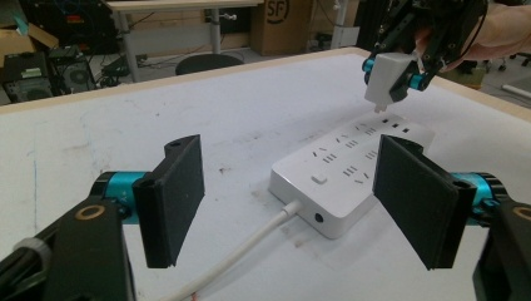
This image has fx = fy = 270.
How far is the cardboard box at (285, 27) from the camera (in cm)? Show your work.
True size ~ 58.4 cm
Edges: (251, 27), (308, 27)
Size in the image = 308 - 251 = 57 px
Distance = focal length * true size / size in the image = 270 * 58.4 / 57 = 276.6 cm
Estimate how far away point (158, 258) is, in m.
0.076
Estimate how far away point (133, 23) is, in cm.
208.4
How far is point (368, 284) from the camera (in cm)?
21.0
